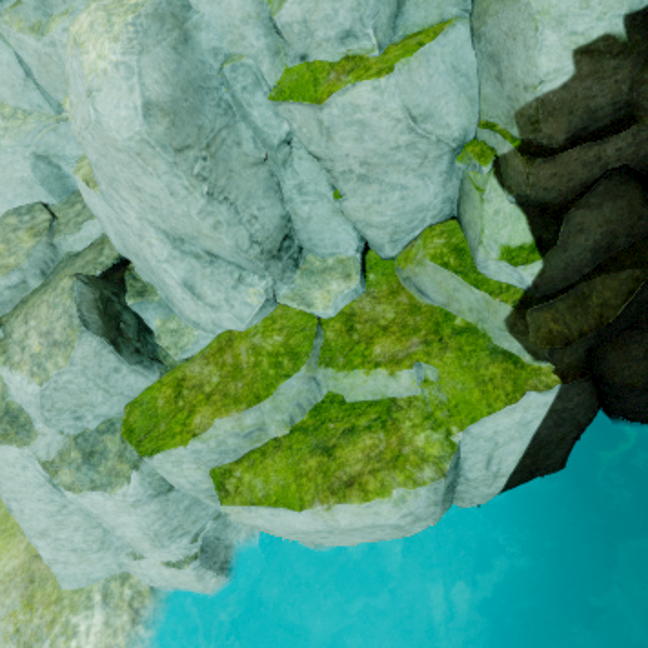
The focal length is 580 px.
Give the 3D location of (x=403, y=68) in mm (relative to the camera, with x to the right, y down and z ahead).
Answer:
(952, -3084, 6693)

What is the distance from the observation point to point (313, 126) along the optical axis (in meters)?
7.57

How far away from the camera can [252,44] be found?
7.36 meters

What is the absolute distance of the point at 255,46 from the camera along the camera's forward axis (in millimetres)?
7370

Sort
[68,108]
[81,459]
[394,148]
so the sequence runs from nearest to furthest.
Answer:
[394,148], [68,108], [81,459]

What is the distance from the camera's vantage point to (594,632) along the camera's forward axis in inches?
362

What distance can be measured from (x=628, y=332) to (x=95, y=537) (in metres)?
9.14

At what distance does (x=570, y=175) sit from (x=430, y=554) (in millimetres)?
6580

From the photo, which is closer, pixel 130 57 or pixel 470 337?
pixel 130 57

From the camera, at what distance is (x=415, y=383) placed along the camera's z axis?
856 cm

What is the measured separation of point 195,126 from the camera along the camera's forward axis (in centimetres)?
745

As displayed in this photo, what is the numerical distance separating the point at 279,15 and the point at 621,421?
8.12 metres

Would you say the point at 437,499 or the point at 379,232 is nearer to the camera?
the point at 437,499

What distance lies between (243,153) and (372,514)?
17.1 feet

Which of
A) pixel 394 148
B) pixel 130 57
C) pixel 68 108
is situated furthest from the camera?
pixel 68 108

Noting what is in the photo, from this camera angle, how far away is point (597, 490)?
1016 cm

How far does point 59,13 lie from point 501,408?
10.1 meters

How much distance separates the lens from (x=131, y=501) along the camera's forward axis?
921 cm

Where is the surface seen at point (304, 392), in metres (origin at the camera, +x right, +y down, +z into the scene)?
(-0.32, 0.95, 9.07)

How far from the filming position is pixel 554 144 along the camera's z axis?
6.77m

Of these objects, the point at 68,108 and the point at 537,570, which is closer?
the point at 68,108

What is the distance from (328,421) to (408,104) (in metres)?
4.68

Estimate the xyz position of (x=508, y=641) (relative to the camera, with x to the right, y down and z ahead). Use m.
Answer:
(2.53, 4.34, 9.49)
